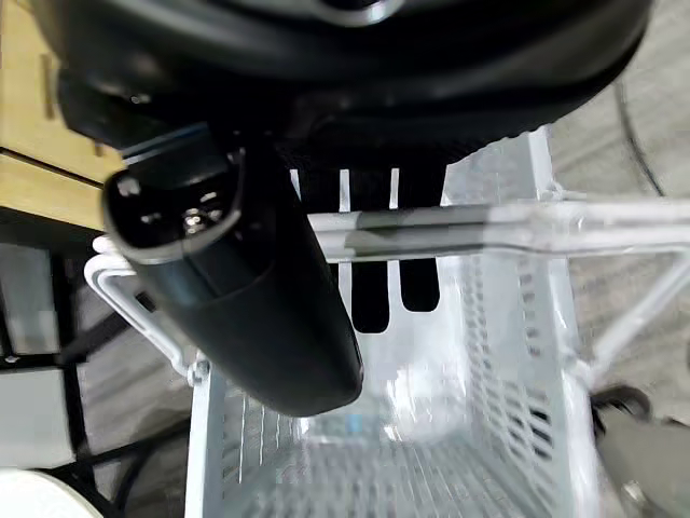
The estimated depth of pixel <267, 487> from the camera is 30cm.
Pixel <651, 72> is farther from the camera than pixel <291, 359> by 46cm.
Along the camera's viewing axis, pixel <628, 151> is 54cm out.
